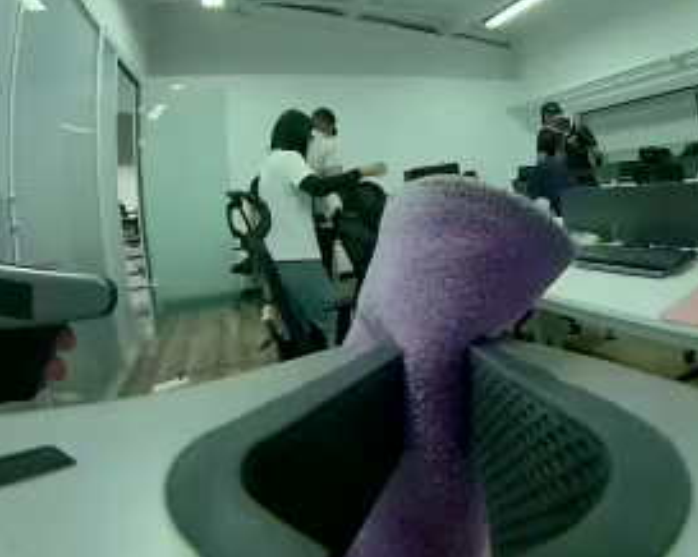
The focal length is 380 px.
Could you estimate how far pixel (152, 85) is from the camera, in meters?
3.67
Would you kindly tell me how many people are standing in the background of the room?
Three people
Quick one: depth of the purple cloth near (458, 267), in meters?
0.10
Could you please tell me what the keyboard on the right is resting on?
On a white desk
Based on this photo, what's the distance between pixel (568, 284) and pixel (213, 103), in meters?
4.01
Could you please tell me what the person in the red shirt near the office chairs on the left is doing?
The person standing near the office chairs on the left is wearing a white shirt, not a red one, and is reaching out an arm.
